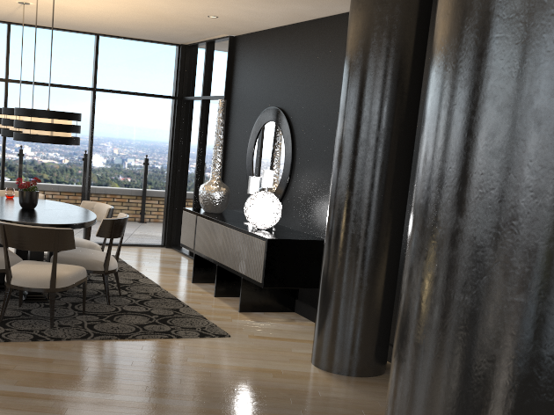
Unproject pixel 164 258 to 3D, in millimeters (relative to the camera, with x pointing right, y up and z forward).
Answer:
(-1434, -641, 9765)

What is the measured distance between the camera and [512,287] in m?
1.37

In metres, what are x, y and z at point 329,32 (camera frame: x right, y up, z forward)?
(0.46, 1.55, 7.13)

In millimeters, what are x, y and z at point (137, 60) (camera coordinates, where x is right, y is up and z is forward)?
(-1833, 1929, 10254)

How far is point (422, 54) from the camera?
213 inches

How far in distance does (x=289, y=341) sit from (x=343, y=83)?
6.96ft

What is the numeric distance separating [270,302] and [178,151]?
3.86 meters

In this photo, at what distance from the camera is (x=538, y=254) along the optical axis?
136cm

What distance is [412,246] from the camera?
5.11 ft

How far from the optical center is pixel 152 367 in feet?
17.0

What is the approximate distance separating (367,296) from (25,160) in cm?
592

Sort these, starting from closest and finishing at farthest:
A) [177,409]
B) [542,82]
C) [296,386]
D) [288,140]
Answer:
[542,82]
[177,409]
[296,386]
[288,140]

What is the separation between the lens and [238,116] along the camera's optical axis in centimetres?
888

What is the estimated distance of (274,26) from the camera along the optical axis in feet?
26.6

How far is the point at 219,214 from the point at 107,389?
12.5 ft

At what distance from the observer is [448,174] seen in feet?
4.75

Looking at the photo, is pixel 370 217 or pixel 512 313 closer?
pixel 512 313

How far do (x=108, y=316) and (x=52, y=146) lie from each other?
164 inches

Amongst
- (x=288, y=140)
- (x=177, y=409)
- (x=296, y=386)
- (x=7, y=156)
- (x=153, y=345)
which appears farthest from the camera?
(x=7, y=156)

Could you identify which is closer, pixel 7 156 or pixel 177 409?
pixel 177 409

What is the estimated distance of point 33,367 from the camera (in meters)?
4.92

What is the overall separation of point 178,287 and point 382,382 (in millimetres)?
3161
